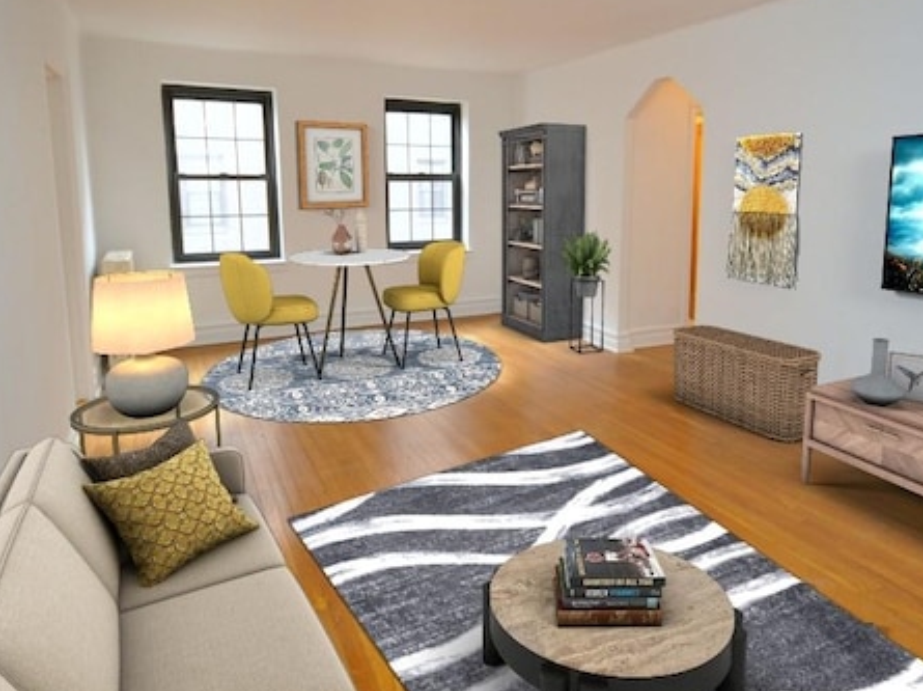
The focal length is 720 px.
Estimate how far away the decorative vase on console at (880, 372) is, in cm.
313.1
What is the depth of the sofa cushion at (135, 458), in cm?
213.2
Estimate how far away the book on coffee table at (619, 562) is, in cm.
184.8
